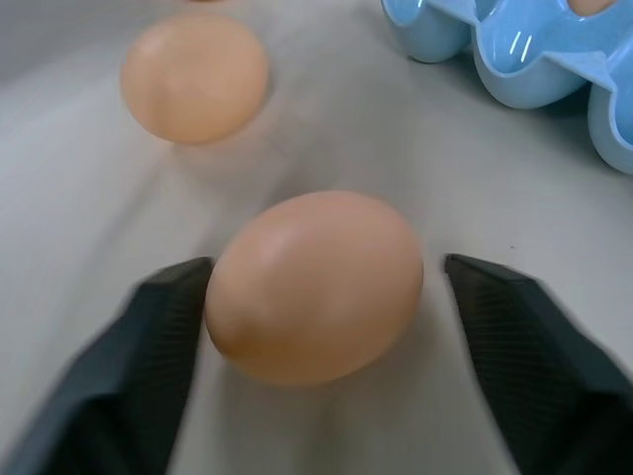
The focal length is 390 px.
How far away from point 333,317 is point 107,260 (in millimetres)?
83

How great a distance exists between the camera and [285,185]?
14.1cm

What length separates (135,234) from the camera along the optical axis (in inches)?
5.16

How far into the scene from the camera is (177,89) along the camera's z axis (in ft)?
0.42

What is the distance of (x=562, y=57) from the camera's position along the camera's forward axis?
11.8 cm

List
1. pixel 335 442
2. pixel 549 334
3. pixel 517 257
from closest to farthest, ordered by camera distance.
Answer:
pixel 549 334 < pixel 335 442 < pixel 517 257

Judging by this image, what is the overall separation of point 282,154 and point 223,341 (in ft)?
0.29

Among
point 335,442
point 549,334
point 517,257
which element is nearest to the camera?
point 549,334

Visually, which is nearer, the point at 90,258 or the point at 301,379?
the point at 301,379

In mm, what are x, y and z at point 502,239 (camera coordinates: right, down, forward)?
(59, 1, 120)

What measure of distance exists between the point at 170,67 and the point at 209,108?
0.02m

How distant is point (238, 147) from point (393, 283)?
0.307 feet

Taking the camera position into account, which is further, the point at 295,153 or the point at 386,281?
the point at 295,153

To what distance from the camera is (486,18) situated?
14.4 centimetres

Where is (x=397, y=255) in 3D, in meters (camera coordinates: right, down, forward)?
(0.019, 0.004, 0.084)

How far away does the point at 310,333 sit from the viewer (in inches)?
3.14

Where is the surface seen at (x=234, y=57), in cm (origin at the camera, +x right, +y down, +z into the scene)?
(-2.6, -6.2, 13.7)

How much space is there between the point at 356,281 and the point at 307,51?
14.4 cm

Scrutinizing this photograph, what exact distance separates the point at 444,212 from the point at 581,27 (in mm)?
86

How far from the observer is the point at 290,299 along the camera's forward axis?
8.0cm

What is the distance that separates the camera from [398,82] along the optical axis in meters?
0.17

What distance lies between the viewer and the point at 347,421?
8.7 centimetres
